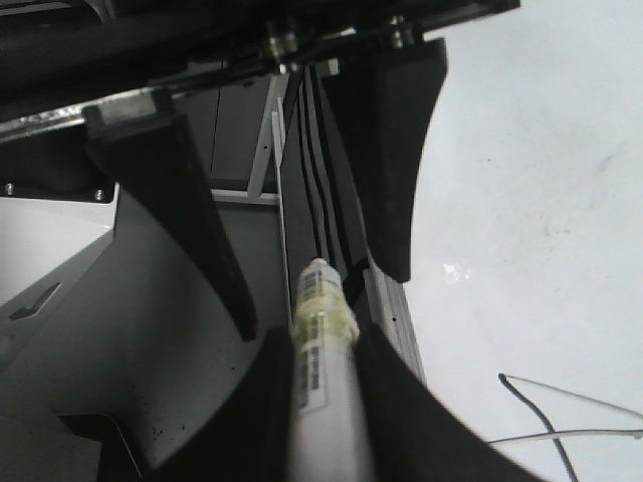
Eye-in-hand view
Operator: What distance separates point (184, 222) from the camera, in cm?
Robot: 13.6
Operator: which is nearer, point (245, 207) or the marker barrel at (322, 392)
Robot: marker barrel at (322, 392)
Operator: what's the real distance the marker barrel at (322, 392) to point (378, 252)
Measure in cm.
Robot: 11.6
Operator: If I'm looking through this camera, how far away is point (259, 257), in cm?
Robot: 134.1
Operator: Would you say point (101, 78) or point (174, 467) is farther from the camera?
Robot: point (101, 78)
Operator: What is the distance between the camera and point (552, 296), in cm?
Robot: 29.6
